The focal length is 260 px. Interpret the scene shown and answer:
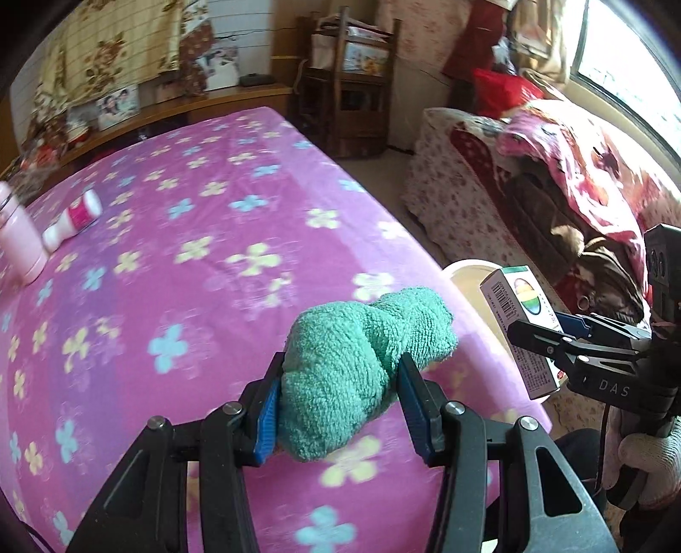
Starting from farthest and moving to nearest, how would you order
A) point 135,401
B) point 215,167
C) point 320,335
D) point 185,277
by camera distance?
point 215,167 > point 185,277 > point 135,401 > point 320,335

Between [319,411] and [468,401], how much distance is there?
0.510ft

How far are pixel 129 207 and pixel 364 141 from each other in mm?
1323

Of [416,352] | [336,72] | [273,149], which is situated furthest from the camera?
[336,72]

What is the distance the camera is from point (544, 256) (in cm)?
49.5

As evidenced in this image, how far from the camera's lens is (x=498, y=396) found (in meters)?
0.185

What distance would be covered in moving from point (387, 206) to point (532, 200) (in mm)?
673

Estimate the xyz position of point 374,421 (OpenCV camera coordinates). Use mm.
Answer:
(24, 91, 166)

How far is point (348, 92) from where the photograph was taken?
3.805 feet

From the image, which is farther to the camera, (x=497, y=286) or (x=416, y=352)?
(x=497, y=286)

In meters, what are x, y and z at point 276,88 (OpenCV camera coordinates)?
(-0.332, -1.071, 1.036)

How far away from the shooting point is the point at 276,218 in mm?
284

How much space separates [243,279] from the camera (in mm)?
227

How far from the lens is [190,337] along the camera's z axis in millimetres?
185

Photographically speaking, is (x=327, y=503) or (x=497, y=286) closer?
(x=327, y=503)

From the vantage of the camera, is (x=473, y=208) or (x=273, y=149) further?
(x=473, y=208)

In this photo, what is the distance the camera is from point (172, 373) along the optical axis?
6.47 inches

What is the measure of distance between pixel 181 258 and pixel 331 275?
6.18 inches

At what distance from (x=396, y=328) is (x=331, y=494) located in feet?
0.395

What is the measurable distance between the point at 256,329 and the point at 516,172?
2.310ft

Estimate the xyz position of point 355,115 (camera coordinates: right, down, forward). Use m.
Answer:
(0.082, -0.929, 1.145)

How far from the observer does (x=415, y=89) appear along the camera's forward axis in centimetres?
116.2

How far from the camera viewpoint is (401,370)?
9.9 cm
